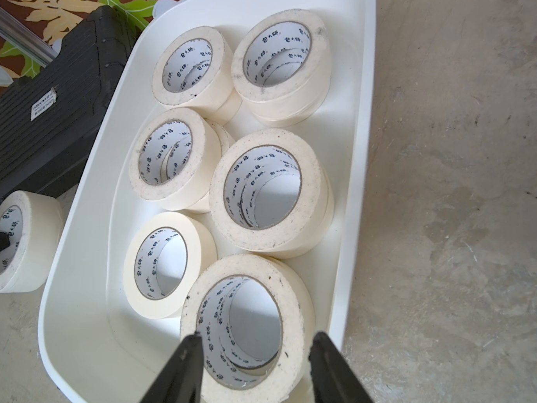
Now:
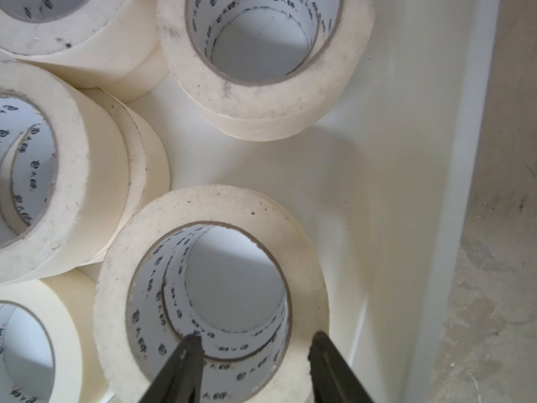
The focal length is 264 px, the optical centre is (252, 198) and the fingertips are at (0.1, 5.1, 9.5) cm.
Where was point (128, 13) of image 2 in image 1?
[219, 77]
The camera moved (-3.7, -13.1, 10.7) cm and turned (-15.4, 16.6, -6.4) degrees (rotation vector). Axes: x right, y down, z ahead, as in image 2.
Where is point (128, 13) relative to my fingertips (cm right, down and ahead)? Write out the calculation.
Match in image 1: (219, 77)
Lens distortion: small, but non-square pixels can throw off triangulation
Estimated depth ≈ 14.5 cm
Right of the camera ≈ -6.9 cm
Down from the camera ≈ -9.5 cm
Offset = (right, down, depth) - fingertips = (-6.9, -9.5, 14.5) - (0.1, 5.1, 9.5) = (-7.0, -14.6, 5.0) cm
Is that point where the fingertips would close? no
